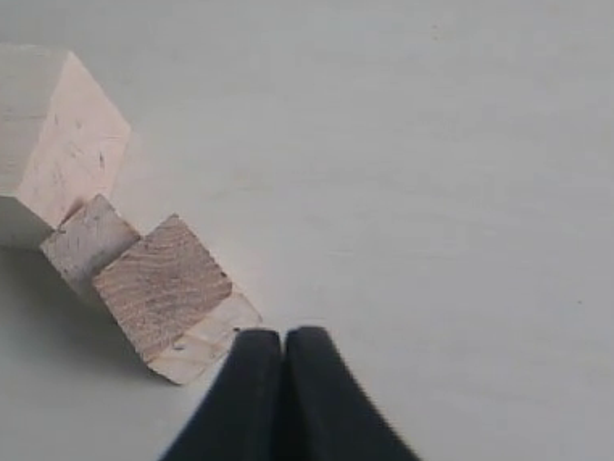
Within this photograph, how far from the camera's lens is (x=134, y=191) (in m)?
0.422

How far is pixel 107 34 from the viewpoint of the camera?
0.468 m

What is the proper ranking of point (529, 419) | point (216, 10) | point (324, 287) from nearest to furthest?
point (529, 419) < point (324, 287) < point (216, 10)

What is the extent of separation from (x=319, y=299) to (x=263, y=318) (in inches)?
1.12

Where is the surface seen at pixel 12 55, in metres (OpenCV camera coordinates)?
(-0.141, -0.084, 0.372)

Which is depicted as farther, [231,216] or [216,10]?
[216,10]

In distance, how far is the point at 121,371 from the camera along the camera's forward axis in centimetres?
38.7

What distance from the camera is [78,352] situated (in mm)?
395

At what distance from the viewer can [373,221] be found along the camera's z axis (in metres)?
0.392

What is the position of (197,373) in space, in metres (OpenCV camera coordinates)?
(-0.051, 0.066, 0.376)

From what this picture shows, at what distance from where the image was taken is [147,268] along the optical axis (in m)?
0.347

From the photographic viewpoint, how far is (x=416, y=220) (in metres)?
0.388

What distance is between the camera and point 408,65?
1.385ft

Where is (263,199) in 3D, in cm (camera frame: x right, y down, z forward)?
(-2.2, -1.6, 40.7)

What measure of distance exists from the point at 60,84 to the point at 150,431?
0.544ft

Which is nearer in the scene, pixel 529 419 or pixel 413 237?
pixel 529 419

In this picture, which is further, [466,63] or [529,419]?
[466,63]

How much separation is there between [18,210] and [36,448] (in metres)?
0.114

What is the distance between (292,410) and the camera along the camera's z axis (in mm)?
99

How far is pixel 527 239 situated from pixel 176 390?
0.584 feet

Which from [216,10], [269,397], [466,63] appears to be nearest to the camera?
[269,397]

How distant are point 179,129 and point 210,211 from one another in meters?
0.055

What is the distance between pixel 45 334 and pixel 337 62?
20.9 centimetres
